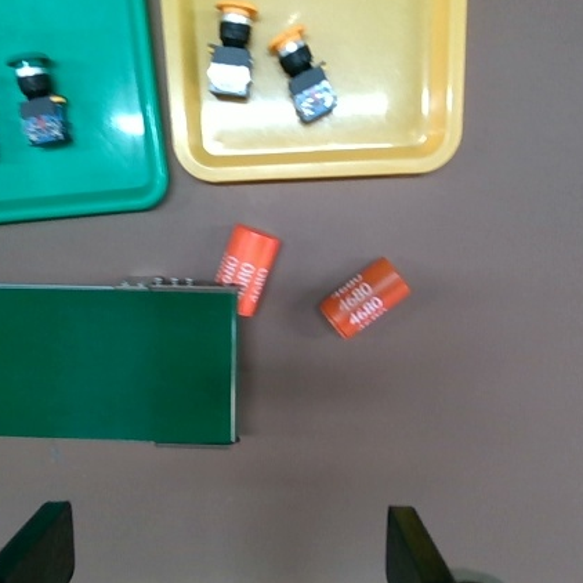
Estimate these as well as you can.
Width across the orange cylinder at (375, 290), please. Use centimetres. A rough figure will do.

Roughly 5 centimetres.

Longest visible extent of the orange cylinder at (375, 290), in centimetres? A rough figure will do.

Roughly 8 centimetres.

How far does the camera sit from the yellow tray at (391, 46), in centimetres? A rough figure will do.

Roughly 49 centimetres.

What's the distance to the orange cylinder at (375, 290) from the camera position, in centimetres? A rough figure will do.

Roughly 52 centimetres.

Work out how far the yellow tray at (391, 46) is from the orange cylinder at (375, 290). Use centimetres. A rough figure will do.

Roughly 23 centimetres.

